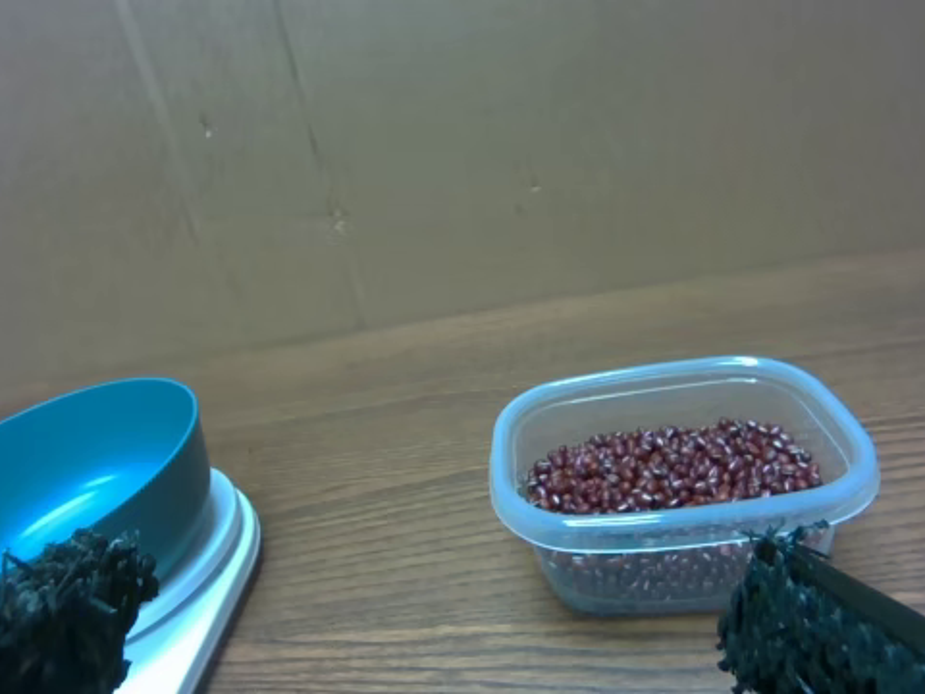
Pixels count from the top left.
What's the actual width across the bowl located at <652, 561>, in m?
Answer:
0.149 m.
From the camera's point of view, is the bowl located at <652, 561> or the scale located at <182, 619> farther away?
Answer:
The scale.
